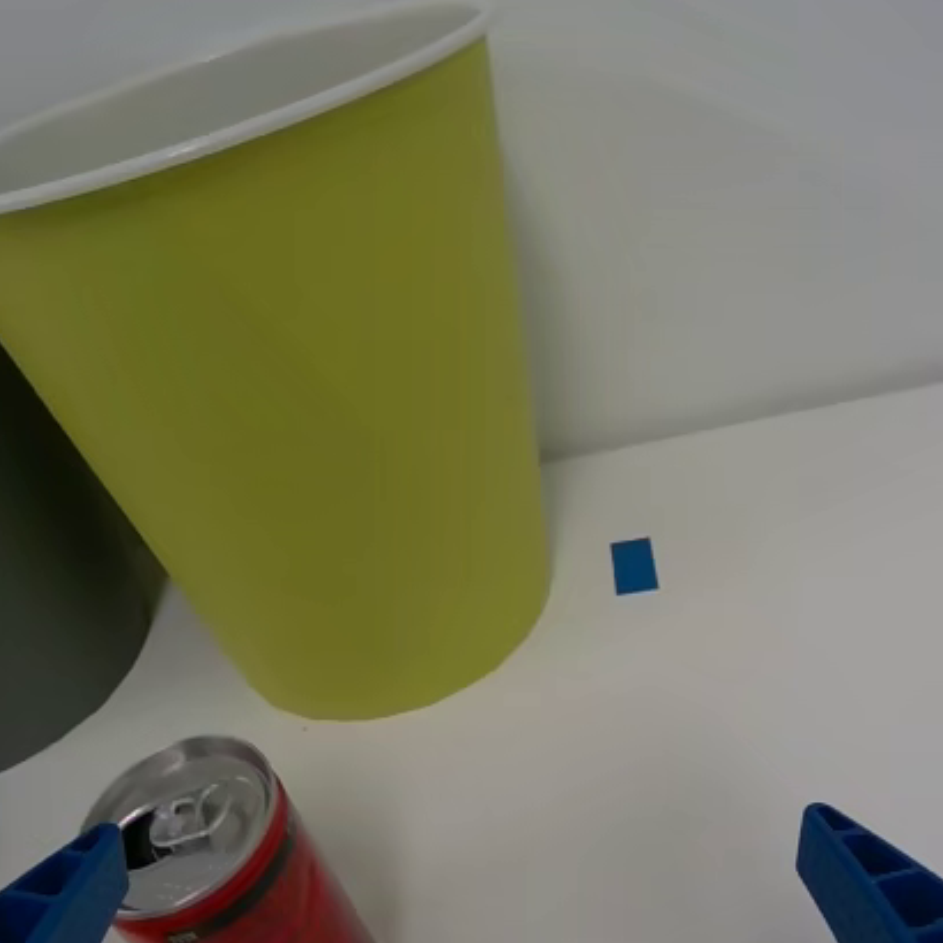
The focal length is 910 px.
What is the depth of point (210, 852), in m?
0.212
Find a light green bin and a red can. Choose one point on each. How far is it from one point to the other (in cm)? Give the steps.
Light green bin: pixel (281, 373), depth ≈ 26.8 cm
Red can: pixel (242, 941), depth ≈ 21.6 cm
Difference across the image ≈ 14.8 cm
Depth difference = 26.8 − 21.6 = 5.2 cm
Straight-line distance = √(difference across the image² + depth difference²) = √(14.8² + 5.2²) = 15.7 cm
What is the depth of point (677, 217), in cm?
42.1
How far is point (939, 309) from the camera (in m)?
0.447
